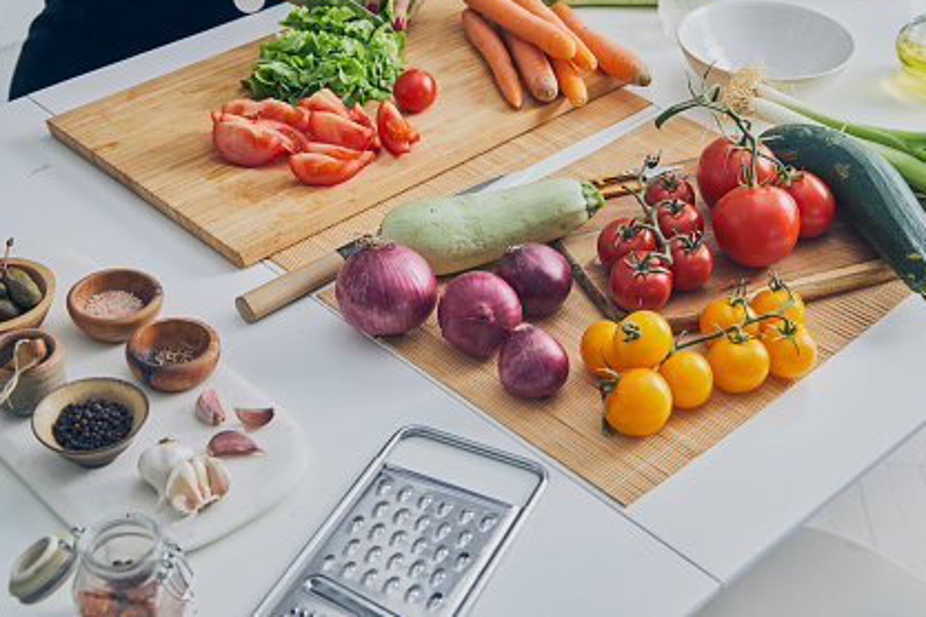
What's the camera's distance to the bunch of carrots (m)? Roughly is fine. Just the number. -> 1.5
Distance of the white ceramic bowl at pixel (767, 43) from the lens (m)? Roughly is fine. Just the number. -> 1.5
